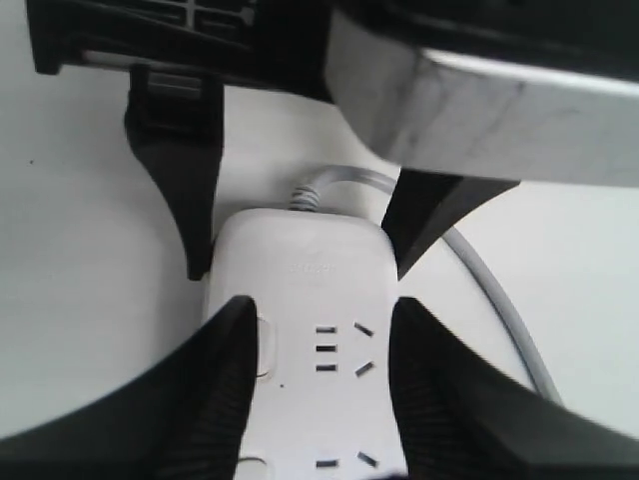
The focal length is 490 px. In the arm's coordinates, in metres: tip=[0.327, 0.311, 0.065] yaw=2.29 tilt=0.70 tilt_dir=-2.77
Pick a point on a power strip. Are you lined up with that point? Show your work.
Power strip: pixel (318, 272)
Where the gripper would land if lowered vertically: (279, 360)
Error right in the image ≈ 0.014 m
Error up in the image ≈ 0.031 m
Image right, in the arm's axes = (cos(yaw), sin(yaw)) = (cos(2.29), sin(2.29)) = (-0.659, 0.752)
Image up, in the arm's axes = (-sin(yaw), cos(yaw)) = (-0.752, -0.659)
Move = error right × image right + error up × image up = 0.014 × (-0.659, 0.752) + 0.031 × (-0.752, -0.659) = (-0.033, -0.010) m
New position = tip + move = (0.327, 0.311) + (-0.033, -0.010) = (0.294, 0.301) m
Length of the move = √((-0.033)² + (-0.010)²) = 0.034 m
Lined up (within 0.02 m)? 0.034 ≥ 0.02, so no
